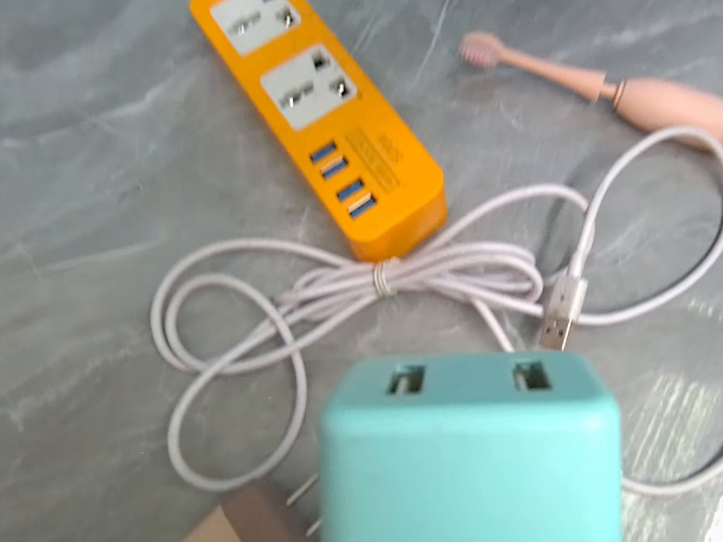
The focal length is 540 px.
[INFO] teal adapter pixel: x=472, y=507
[INFO] the strip at pixel x=320, y=113 camera depth: 25.2 cm.
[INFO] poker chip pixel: Can't see any poker chip.
